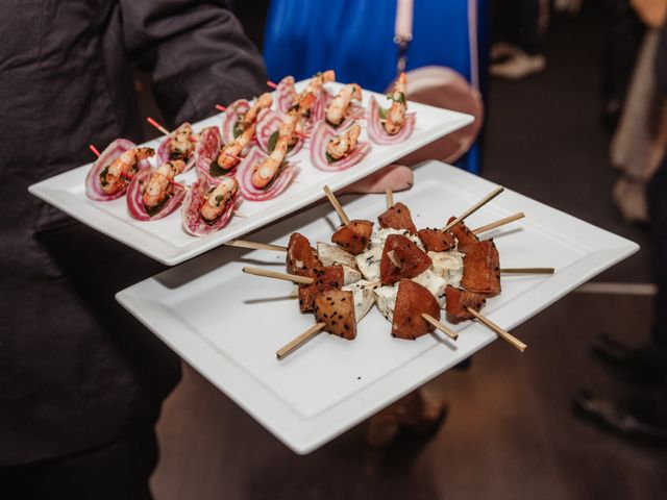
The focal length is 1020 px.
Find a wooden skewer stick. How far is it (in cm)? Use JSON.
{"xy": [277, 275], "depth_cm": 73.6}
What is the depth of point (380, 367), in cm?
67.8
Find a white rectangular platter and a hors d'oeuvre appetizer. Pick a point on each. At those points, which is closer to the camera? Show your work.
White rectangular platter: at (371, 360), depth ~ 68.4 cm
Hors d'oeuvre appetizer: at (391, 117), depth ~ 84.8 cm
Depths: 68.4 < 84.8
Closer to the camera: white rectangular platter
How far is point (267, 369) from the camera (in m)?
0.68
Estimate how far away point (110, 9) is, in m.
0.85
